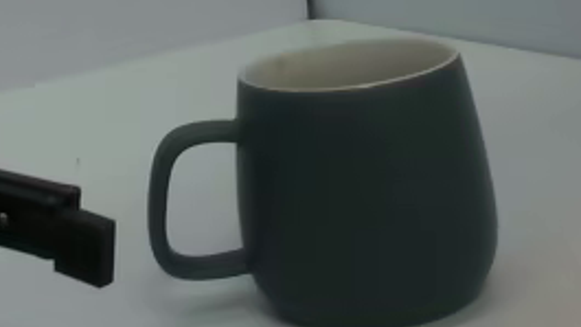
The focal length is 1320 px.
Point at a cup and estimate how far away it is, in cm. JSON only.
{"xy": [367, 207], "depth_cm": 45.9}
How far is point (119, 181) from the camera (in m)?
0.680
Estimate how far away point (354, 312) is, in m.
0.464
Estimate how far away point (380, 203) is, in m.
0.458
